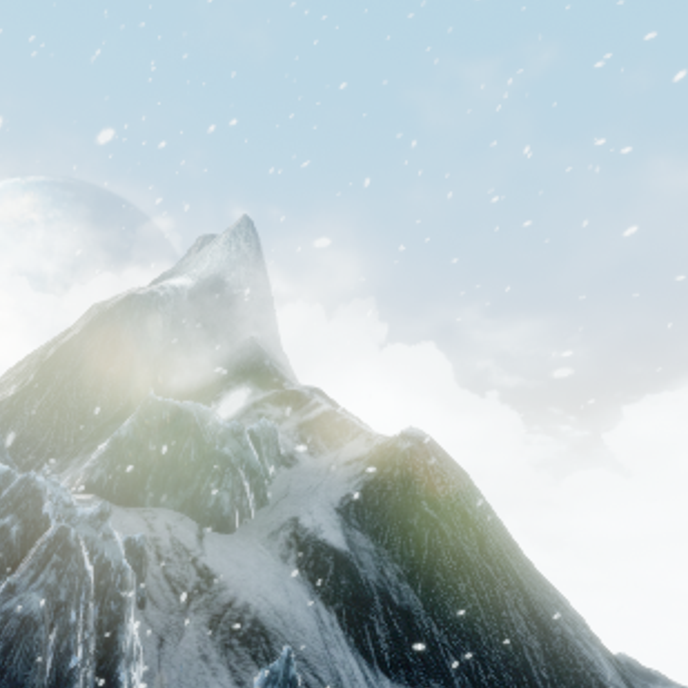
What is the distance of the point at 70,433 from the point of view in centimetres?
3466

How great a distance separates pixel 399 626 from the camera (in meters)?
18.7

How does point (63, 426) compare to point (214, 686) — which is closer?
point (214, 686)

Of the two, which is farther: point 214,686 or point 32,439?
point 32,439

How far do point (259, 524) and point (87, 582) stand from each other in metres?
8.54

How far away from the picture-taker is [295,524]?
21405mm

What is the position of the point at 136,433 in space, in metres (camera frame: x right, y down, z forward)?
(-6.79, 2.97, 22.26)

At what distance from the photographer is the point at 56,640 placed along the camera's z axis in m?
11.9

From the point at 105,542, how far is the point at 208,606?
10.6ft

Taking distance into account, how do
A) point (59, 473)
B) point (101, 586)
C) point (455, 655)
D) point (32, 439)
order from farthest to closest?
point (32, 439), point (59, 473), point (455, 655), point (101, 586)

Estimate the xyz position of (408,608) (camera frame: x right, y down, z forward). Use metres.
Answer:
(1.68, 7.39, 19.48)

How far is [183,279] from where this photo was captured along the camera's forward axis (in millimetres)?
51258

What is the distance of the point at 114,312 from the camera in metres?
43.2

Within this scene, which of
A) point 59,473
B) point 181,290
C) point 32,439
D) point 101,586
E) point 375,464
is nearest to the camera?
point 101,586

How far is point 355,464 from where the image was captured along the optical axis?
26.7 m

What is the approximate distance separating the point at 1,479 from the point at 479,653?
1327cm

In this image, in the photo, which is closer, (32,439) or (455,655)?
(455,655)

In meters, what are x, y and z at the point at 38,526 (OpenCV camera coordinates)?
(-6.73, 4.05, 14.64)

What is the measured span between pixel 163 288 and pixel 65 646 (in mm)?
37959

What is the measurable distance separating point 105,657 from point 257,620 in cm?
448

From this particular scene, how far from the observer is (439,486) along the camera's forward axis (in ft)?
80.2

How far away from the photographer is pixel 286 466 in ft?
89.5

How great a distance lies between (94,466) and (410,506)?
10.2 meters
